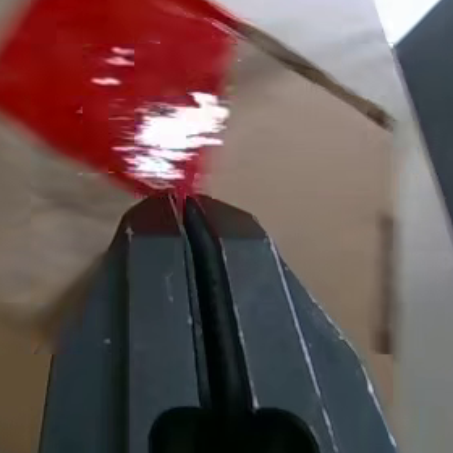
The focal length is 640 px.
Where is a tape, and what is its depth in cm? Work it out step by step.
Pixel: (101, 76)
Edges: (22, 10), (221, 130)
Apparent size = √((221 − 22)² + (130 − 10)²) = 232 px
Real size ≈ 4.8 cm
Distance from the camera = focal length × real size / apparent size = 640 × 4.8 / 232 = 13.2 cm
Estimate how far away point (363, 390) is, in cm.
6.0
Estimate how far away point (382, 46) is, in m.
0.362
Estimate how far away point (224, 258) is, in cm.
7.2
